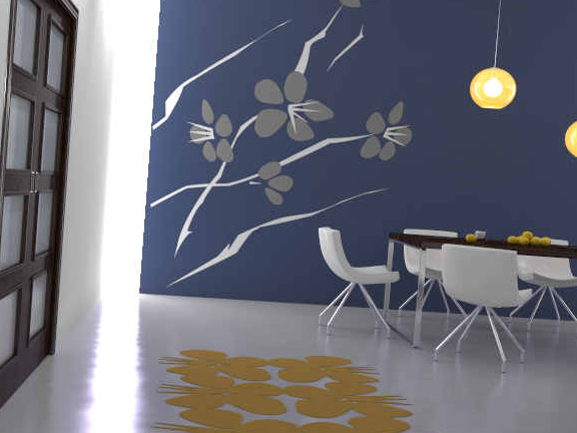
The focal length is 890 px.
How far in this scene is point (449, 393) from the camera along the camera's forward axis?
508 centimetres

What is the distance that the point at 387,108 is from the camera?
27.9 ft

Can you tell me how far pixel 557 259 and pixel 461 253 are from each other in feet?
8.98

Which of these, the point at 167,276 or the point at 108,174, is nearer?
the point at 108,174

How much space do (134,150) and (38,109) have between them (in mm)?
4170

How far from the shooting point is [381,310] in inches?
333

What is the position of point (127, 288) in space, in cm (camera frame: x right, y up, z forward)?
(-156, -69, 862)

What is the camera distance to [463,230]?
861 cm

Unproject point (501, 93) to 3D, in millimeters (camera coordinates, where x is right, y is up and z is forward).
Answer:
(1648, 950, 6862)

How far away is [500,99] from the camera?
6893 millimetres

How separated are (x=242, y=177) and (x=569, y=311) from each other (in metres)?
3.21

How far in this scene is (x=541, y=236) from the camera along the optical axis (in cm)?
869

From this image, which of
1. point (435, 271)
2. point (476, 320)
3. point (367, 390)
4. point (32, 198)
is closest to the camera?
point (32, 198)

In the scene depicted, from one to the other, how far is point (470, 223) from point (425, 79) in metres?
1.45

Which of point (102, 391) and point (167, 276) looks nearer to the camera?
point (102, 391)

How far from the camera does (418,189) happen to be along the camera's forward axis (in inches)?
337

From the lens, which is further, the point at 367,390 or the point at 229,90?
the point at 229,90

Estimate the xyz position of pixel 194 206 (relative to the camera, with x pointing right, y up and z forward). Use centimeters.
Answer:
(-88, 9, 835)

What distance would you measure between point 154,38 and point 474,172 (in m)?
3.35

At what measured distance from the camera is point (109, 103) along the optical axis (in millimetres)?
7399

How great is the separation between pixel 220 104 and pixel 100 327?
9.15 feet

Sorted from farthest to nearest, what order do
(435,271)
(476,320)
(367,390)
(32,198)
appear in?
(476,320) > (435,271) > (367,390) > (32,198)

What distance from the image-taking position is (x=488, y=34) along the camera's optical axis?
28.1 ft
